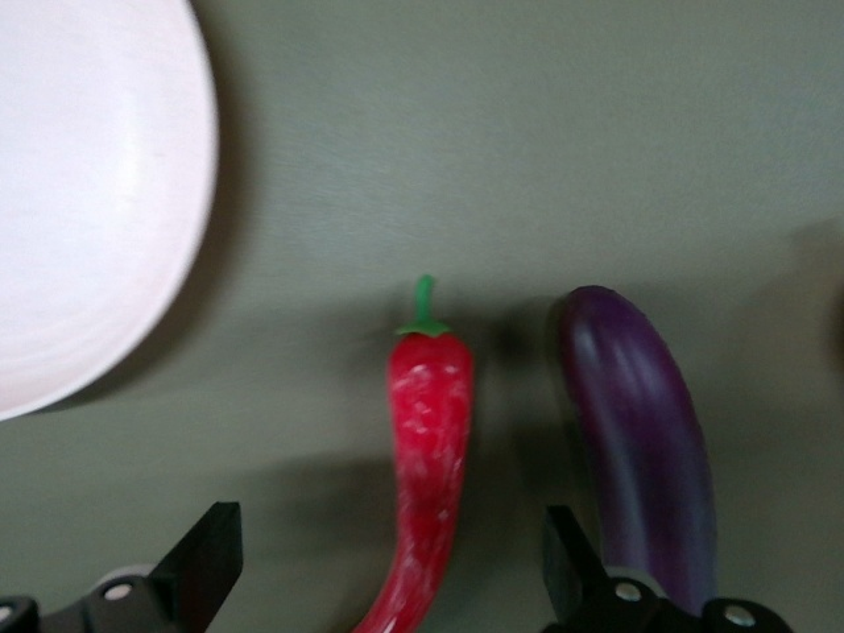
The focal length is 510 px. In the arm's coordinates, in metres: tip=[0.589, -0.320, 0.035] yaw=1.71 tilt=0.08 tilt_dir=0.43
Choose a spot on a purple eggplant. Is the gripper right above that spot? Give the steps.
Purple eggplant: at (640, 437)
Where the gripper would land: (396, 487)
Error right in the picture ≈ 0.083 m
Error up in the picture ≈ 0.021 m
Picture right, in the arm's axes = (cos(yaw), sin(yaw)) = (cos(1.71), sin(1.71)) = (-0.139, 0.990)
Picture up, in the arm's axes = (-sin(yaw), cos(yaw)) = (-0.990, -0.139)
Move = error right × picture right + error up × picture up = 0.083 × (-0.139, 0.990) + 0.021 × (-0.990, -0.139) = (-0.032, 0.079) m
Target = tip + move = (0.589, -0.320) + (-0.032, 0.079) = (0.557, -0.241) m
Length of the move = √((-0.032)² + 0.079²) = 0.085 m
Lined up (within 0.02 m)? 0.085 ≥ 0.02, so no
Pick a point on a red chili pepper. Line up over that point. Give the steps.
Red chili pepper: at (430, 447)
Where the gripper would land: (396, 487)
Error right in the picture ≈ 0.012 m
Error up in the picture ≈ 0.016 m
Picture right, in the arm's axes = (cos(yaw), sin(yaw)) = (cos(1.71), sin(1.71)) = (-0.139, 0.990)
Picture up, in the arm's axes = (-sin(yaw), cos(yaw)) = (-0.990, -0.139)
Move = error right × picture right + error up × picture up = 0.012 × (-0.139, 0.990) + 0.016 × (-0.990, -0.139) = (-0.018, 0.010) m
Target = tip + move = (0.589, -0.320) + (-0.018, 0.010) = (0.571, -0.310) m
Length of the move = √((-0.018)² + 0.010²) = 0.021 m
Lined up to begin with (within 0.02 m)? 0.021 ≥ 0.02, so no
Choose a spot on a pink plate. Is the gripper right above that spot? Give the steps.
Pink plate: at (78, 198)
Where the gripper would land: (396, 487)
Error right in the picture ≈ -0.111 m
Error up in the picture ≈ 0.104 m
Picture right, in the arm's axes = (cos(yaw), sin(yaw)) = (cos(1.71), sin(1.71)) = (-0.139, 0.990)
Picture up, in the arm's axes = (-sin(yaw), cos(yaw)) = (-0.990, -0.139)
Move = error right × picture right + error up × picture up = -0.111 × (-0.139, 0.990) + 0.104 × (-0.990, -0.139) = (-0.088, -0.124) m
Target = tip + move = (0.589, -0.320) + (-0.088, -0.124) = (0.501, -0.444) m
Length of the move = √((-0.088)² + (-0.124)²) = 0.152 m
Lined up (within 0.02 m)? 0.152 ≥ 0.02, so no
